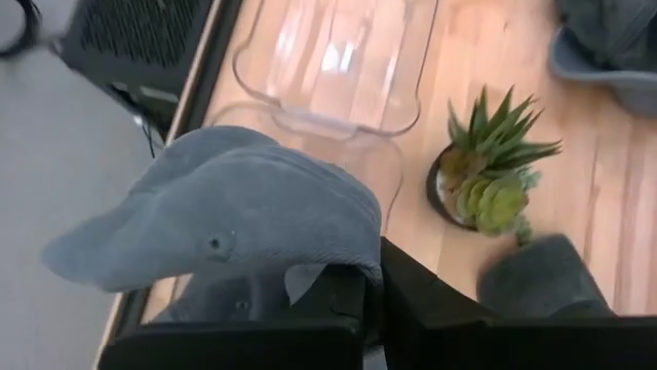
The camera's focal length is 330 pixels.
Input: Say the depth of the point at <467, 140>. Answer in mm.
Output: ~323 millimetres.
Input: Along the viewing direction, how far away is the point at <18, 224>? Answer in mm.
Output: ~1100 millimetres.
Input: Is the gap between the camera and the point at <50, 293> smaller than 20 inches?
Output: No.
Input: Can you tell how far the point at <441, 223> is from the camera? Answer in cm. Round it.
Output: ~39 centimetres.
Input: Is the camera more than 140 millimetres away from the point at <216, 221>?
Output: No.
